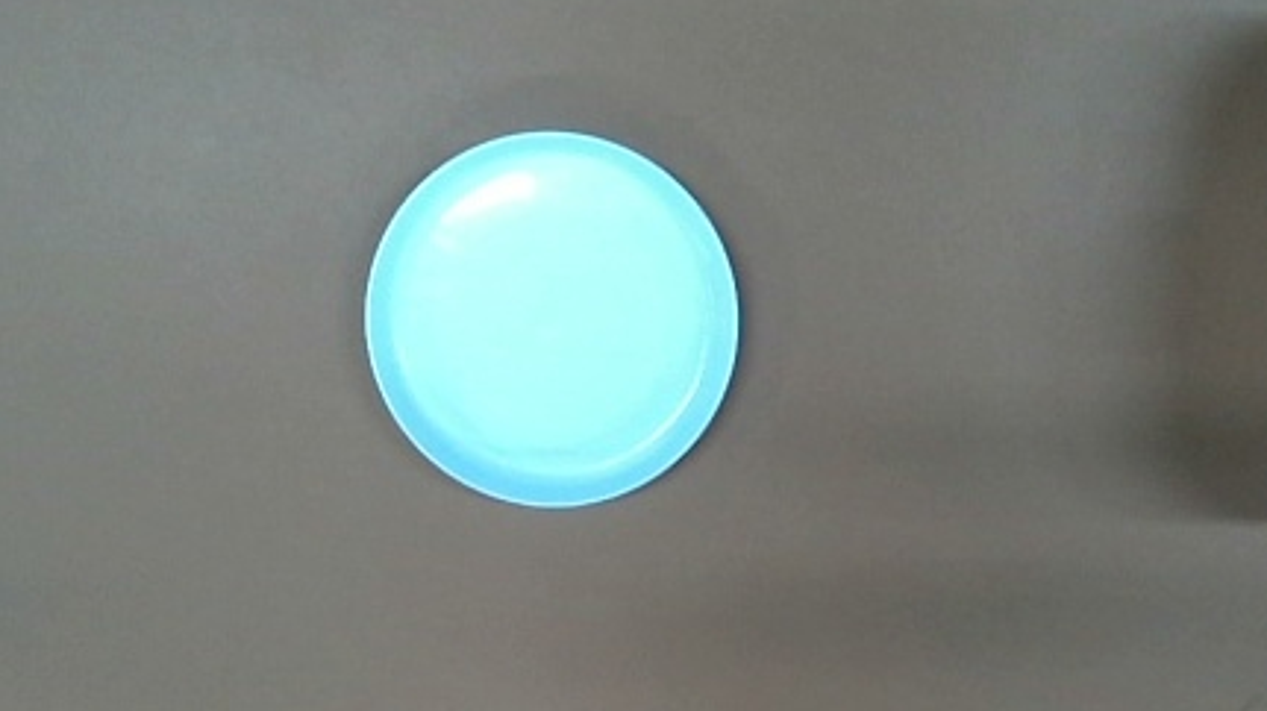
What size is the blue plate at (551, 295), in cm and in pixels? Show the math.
Real span ≈ 18.6 cm
Edge pixels: (551, 133), (551, 506)
Span in the image = 506 - 133 = 373 px
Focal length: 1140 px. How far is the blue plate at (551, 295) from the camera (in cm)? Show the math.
Distance from the camera = focal length × real span / span in the image = 1140 × 18.6 / 373 = 56.8 cm
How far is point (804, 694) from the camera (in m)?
0.631
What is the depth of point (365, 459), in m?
0.601
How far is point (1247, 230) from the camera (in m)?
0.580
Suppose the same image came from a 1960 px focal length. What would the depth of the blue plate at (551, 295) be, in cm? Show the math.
Distance from the camera = focal length × real span / span in the image = 1960 × 18.6 / 373 = 97.7 cm
